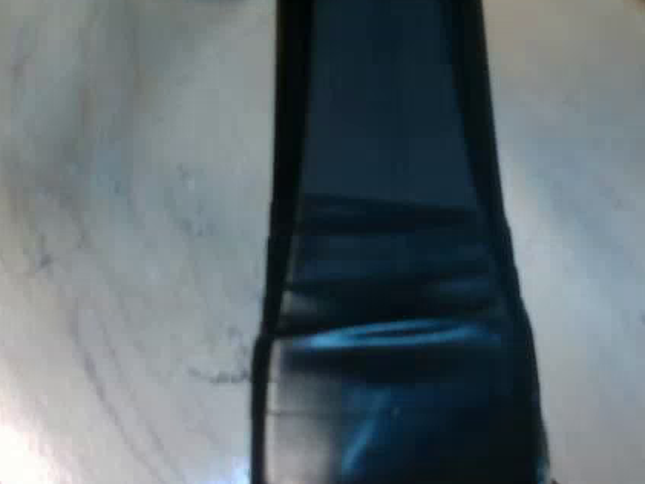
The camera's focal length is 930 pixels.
The estimated depth of the handle at column 388, row 224 from the camera is 3.3 inches.
From the viewpoint of this photo, pixel column 399, row 206 is 3.3 inches away.
Pixel column 345, row 297 is at a depth of 3.2 inches.
Ranking pixel column 46, row 147 and pixel column 396, row 183 by depth, the farther comes out as pixel column 46, row 147.
The estimated depth of pixel column 247, row 475 from the camera is 10.1 inches.
